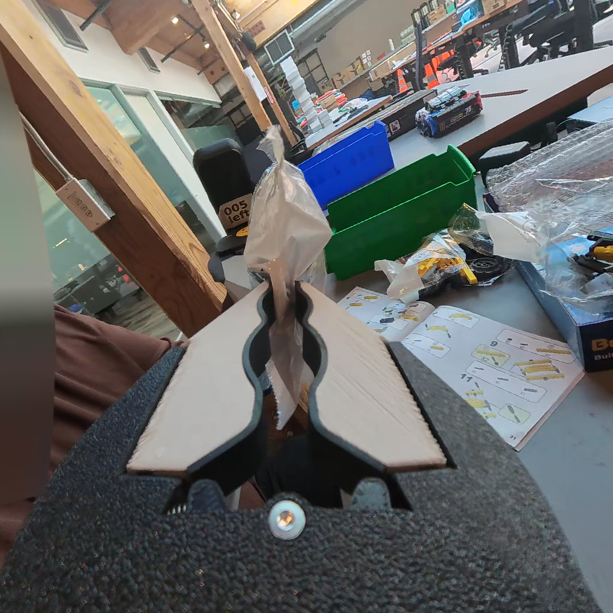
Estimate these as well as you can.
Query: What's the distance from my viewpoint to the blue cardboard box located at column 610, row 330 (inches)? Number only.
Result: 10.7
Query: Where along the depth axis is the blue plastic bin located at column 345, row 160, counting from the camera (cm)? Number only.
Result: 84.1
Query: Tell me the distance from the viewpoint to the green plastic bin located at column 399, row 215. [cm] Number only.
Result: 56.4
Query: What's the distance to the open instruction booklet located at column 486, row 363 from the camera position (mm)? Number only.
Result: 354
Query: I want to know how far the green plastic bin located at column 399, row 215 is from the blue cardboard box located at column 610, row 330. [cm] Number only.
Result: 35.1
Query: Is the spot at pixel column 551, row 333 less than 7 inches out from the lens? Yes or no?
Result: no
